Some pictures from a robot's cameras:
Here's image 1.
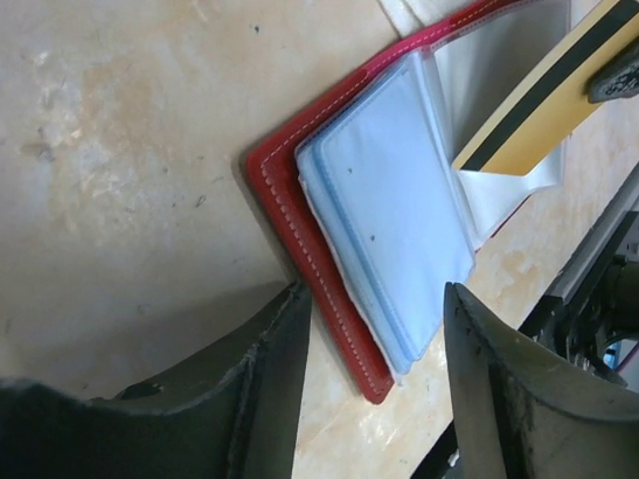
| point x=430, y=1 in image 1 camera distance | 7.0 inches |
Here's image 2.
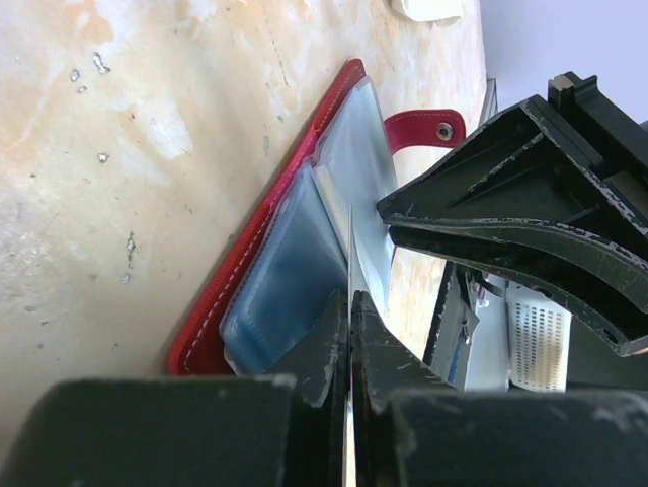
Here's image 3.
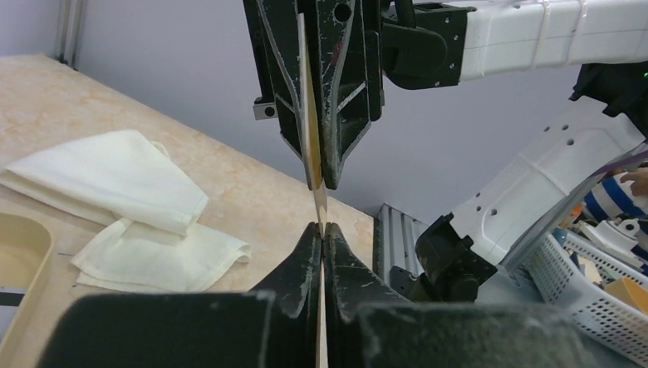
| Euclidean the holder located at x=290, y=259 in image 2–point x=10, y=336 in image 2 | 2.9 inches |
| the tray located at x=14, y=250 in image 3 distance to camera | 12.8 inches |
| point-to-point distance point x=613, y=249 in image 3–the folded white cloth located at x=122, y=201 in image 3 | 54.6 inches |
